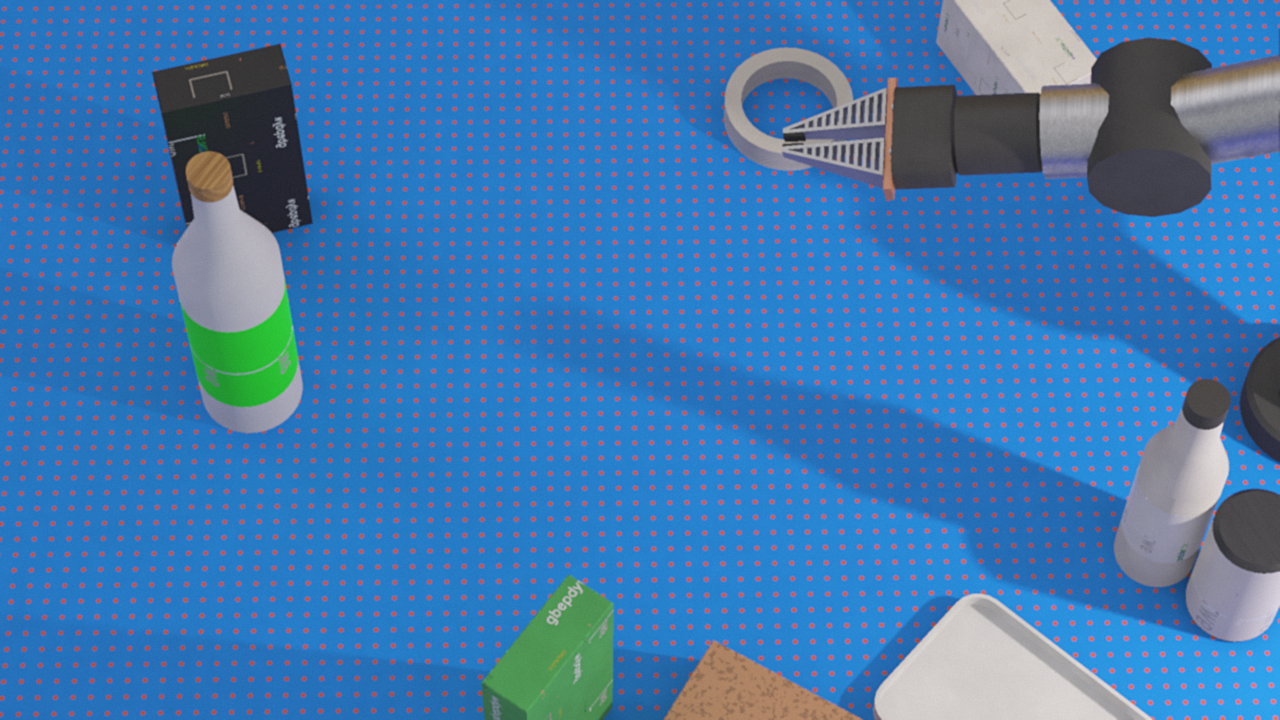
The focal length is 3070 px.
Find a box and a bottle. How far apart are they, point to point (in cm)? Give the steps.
Box: pixel (241, 129), depth ≈ 226.4 cm
Bottle: pixel (1175, 490), depth ≈ 212.8 cm
Gap in the image plane ≈ 71.3 cm
Depth gap = 226.4 - 212.8 = 13.6 cm
Distance = sqrt(gap in the image plane^2 + depth gap^2) = sqrt(71.3^2 + 13.6^2) = 72.6 cm
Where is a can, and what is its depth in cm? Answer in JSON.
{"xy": [1238, 568], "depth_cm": 213.2}
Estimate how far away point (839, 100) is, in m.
2.433
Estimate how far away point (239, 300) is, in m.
2.144
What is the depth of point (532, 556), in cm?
225.8
